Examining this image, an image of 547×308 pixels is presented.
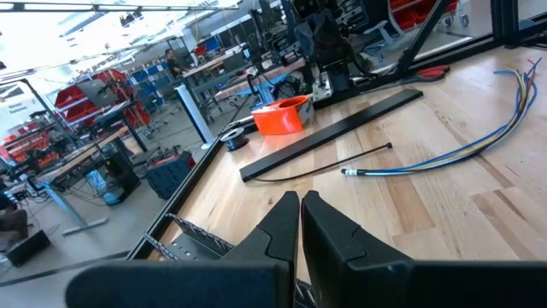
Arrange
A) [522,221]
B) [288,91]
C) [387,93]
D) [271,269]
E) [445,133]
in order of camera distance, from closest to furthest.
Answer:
[271,269]
[522,221]
[445,133]
[387,93]
[288,91]

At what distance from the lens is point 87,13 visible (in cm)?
412.9

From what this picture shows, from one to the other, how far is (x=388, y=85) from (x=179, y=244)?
1.879 feet

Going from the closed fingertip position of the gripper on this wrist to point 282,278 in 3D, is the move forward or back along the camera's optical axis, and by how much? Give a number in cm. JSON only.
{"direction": "back", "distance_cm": 7.4}

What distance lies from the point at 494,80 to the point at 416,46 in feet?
0.66

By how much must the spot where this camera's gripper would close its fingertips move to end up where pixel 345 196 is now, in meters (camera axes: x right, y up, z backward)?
(0.085, -0.035, -0.266)

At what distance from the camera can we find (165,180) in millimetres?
2868

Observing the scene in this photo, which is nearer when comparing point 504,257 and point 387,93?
point 504,257

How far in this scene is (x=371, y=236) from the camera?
0.07 meters

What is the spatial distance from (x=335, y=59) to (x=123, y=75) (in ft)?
15.05

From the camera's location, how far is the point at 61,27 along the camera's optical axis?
397.5cm

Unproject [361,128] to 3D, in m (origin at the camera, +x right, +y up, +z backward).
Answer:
(0.164, 0.053, -0.530)

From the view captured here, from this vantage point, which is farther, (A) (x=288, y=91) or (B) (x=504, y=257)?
(A) (x=288, y=91)

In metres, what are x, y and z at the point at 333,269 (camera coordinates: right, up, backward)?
(0.014, -0.028, -0.068)

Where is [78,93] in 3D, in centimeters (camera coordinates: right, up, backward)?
(-265.1, 84.5, -368.9)

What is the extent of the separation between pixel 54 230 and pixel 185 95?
2369 mm

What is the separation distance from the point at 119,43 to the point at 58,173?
2.54m

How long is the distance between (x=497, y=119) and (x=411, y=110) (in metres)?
0.15

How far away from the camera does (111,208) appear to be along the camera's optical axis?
3373 mm

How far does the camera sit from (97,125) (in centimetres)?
357.3

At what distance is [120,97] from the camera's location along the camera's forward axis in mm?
4176

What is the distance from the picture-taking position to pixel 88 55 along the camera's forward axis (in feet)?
13.81

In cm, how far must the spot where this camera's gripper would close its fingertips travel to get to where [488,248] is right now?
22.2

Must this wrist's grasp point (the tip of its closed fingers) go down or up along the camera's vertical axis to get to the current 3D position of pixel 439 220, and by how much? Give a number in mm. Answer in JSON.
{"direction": "down", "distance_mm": 46}

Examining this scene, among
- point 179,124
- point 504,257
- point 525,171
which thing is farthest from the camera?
point 179,124

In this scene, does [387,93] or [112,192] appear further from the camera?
[112,192]

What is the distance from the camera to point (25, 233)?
3.18 meters
